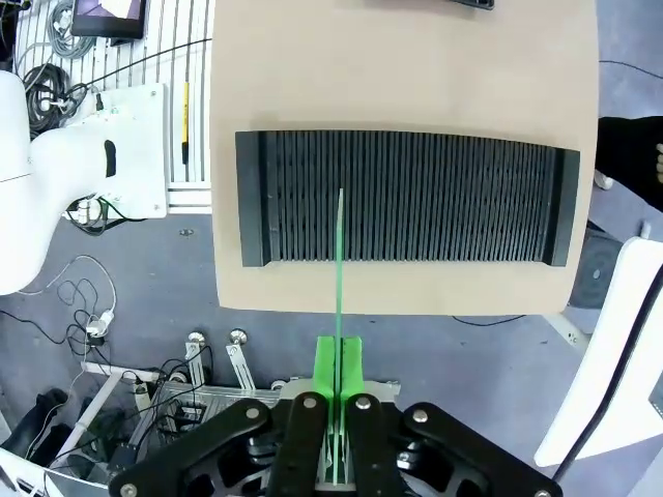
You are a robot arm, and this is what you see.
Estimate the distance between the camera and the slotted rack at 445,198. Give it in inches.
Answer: Approx. 19.2 in
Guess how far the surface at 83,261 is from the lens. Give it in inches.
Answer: Approx. 58.8 in
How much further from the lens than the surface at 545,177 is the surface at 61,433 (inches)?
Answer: Approx. 51.7 in
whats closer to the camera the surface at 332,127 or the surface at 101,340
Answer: The surface at 332,127
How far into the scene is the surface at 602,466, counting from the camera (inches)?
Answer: Approx. 79.5 in
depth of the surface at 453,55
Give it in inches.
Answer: Approx. 17.4 in
